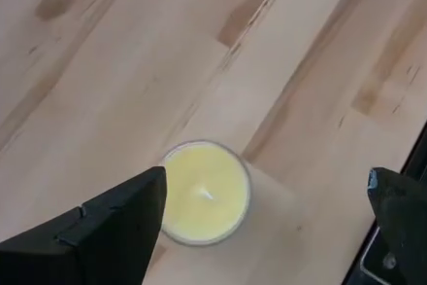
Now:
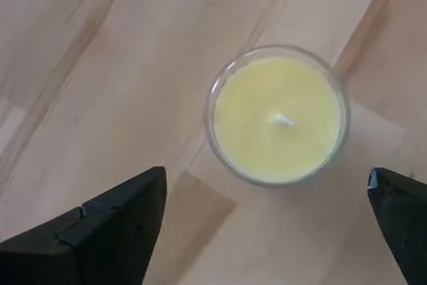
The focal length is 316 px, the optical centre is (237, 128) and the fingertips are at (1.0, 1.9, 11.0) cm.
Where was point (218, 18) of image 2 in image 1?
[161, 93]
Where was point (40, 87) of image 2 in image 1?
out of view
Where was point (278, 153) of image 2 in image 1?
[201, 218]
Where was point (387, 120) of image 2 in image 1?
[285, 186]
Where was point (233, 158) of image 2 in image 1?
[167, 221]
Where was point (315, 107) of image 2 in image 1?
[230, 186]
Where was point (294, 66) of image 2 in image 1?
[216, 155]
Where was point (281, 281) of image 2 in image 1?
out of view
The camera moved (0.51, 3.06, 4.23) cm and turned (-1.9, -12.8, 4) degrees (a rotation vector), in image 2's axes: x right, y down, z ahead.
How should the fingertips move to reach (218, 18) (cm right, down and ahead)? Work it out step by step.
Match in image 1: (161, 93)
Lens distortion: small
Corrected for the turn = (161, 93) rotated by (1.9, 12.8, -4) degrees = (230, 86)
Shift in y = 86 - 18 = 68 px
Pixels from centre = 86 - 128 = -42 px
Depth = (focal length × move down - pixels from centre × move ahead) / shift = (316 × 3.06 - (-42) × 4.23) / 68 = (966.96 - (-177.66)) / 68 = 1144.62 / 68 = 16.8 cm
Right of the camera = (x - centre x) × depth / focal length = (218 - 237) × 16.8 / 316 = -1.0 cm
Down from the camera = (y - centre y) × depth / focal length = (18 - 128) × 16.8 / 316 = -5.8 cm
Offset = (right, down, depth) - fingertips = (-1.0, -5.8, 16.8) - (1.0, 1.9, 11.0) = (-2.0, -7.7, 5.8) cm
If I closed now, would that point be between the fingertips? no
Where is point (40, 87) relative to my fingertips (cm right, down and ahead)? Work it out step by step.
Match in image 1: out of view, so can't triangulate
Depth ≈ 17.5 cm
Right of the camera ≈ -11.1 cm
Down from the camera ≈ -2.3 cm
Offset = (right, down, depth) - fingertips = (-11.1, -2.3, 17.5) - (1.0, 1.9, 11.0) = (-12.1, -4.2, 6.5) cm
If I closed now, would that point be between the fingertips? no
